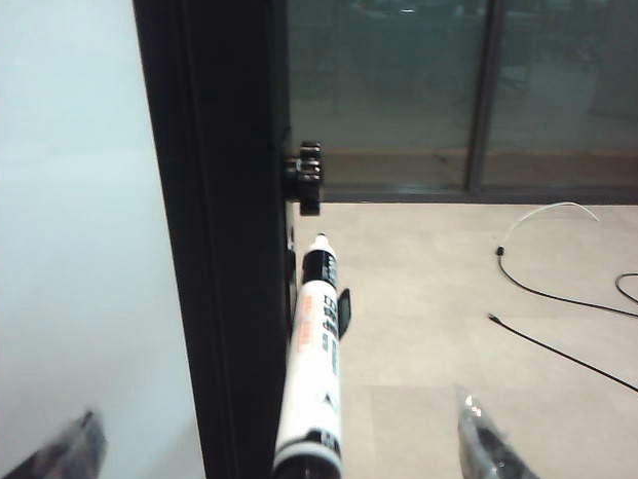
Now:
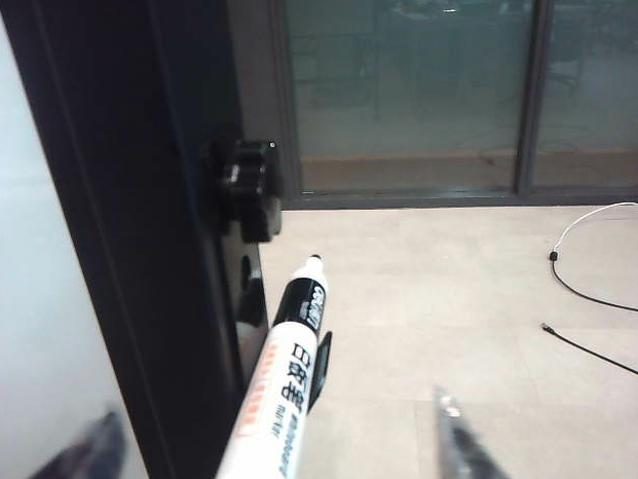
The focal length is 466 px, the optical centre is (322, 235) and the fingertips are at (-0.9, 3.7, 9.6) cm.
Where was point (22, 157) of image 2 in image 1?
[137, 144]
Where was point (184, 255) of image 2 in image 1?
[264, 222]
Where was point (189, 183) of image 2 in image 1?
[275, 171]
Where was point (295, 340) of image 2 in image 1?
[324, 293]
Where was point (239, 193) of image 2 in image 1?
[305, 179]
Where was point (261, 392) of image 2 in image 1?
[308, 325]
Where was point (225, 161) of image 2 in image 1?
[288, 156]
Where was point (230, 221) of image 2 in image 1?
[286, 200]
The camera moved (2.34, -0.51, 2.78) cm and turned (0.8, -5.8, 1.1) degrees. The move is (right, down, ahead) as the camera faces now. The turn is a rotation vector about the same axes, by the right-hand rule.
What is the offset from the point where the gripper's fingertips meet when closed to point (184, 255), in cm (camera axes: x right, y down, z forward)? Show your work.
Same point in image 1: (264, 222)
Lens distortion: small
Without the rotation = (264, 222) rotated by (-0.8, 5.8, -1.1) degrees = (311, 229)
Parallax in x = 311 - 184 = 127 px
Pixels from centre = 311 - 322 = -11 px
Depth = (focal length · move right - pixels from centre · move ahead) / parallax = (466 · 2.34 - (-11) · 2.78) / 127 = (1090.44 - (-30.58)) / 127 = 1121.02 / 127 = 8.8 cm
Right of the camera = (x - centre x) · depth / focal length = (184 - 322) · 8.8 / 466 = -2.6 cm
Down from the camera = (y - centre y) · depth / focal length = (255 - 235) · 8.8 / 466 = 0.4 cm
From the fingertips = (right, down, depth) - fingertips = (-2.6, 0.4, 8.8) - (-0.9, 3.7, 9.6) = (-1.7, -3.3, -0.8) cm
Between the fingers? no
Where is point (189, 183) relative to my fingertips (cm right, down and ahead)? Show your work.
Same point in image 1: (275, 171)
Lens distortion: small
Without the rotation = (275, 171) rotated by (-0.8, 5.8, -1.1) degrees = (321, 178)
Parallax in x = 321 - 189 = 132 px
Pixels from centre = 321 - 322 = -1 px
Depth = (focal length · move right - pixels from centre · move ahead) / parallax = (466 · 2.34 - (-1) · 2.78) / 132 = (1090.44 - (-2.78)) / 132 = 1093.22 / 132 = 8.3 cm
Right of the camera = (x - centre x) · depth / focal length = (189 - 322) · 8.3 / 466 = -2.4 cm
Down from the camera = (y - centre y) · depth / focal length = (183 - 235) · 8.3 / 466 = -0.9 cm
From the fingertips = (right, down, depth) - fingertips = (-2.4, -0.9, 8.3) - (-0.9, 3.7, 9.6) = (-1.5, -4.6, -1.3) cm
Between the fingers? no
